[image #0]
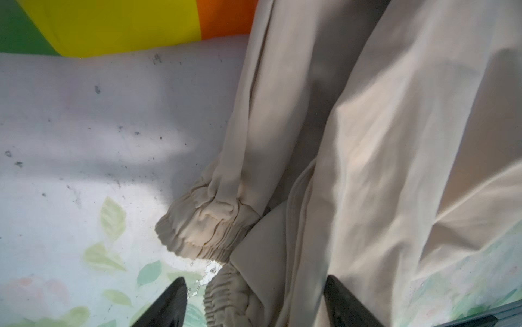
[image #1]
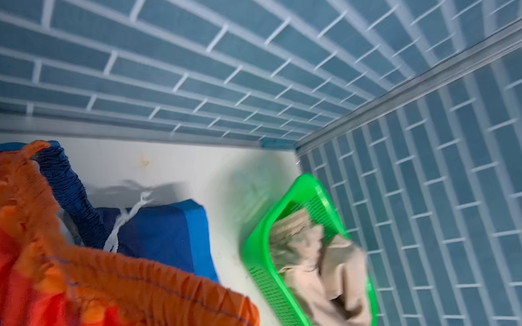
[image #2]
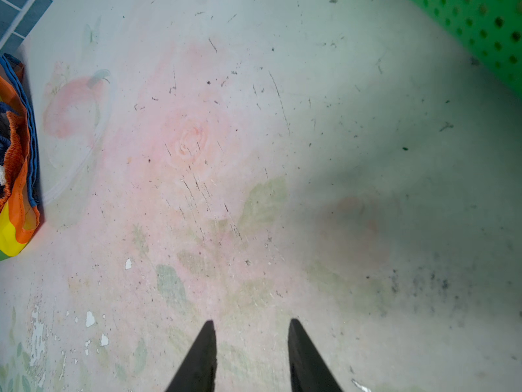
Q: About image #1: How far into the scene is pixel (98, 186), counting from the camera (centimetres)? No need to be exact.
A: From the lens, pixel (98, 186) is about 33 centimeters away.
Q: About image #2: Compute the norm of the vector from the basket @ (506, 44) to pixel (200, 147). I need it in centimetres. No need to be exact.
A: As the crow flies, the basket @ (506, 44) to pixel (200, 147) is 19 centimeters.
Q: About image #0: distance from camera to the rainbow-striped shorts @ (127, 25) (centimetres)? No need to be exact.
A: From where the picture was taken, the rainbow-striped shorts @ (127, 25) is about 8 centimeters away.
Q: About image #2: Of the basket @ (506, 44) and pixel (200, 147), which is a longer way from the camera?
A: Of the basket @ (506, 44) and pixel (200, 147), the camera is farther from pixel (200, 147).
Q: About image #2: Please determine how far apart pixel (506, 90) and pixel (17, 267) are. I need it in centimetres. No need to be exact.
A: A straight line from pixel (506, 90) to pixel (17, 267) would be 62 centimeters long.
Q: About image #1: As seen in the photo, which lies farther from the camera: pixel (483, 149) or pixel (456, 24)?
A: Of pixel (483, 149) and pixel (456, 24), the one with the larger depth is pixel (483, 149).
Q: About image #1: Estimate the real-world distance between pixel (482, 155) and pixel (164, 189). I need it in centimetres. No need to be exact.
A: As the crow flies, pixel (482, 155) to pixel (164, 189) is 62 centimeters.
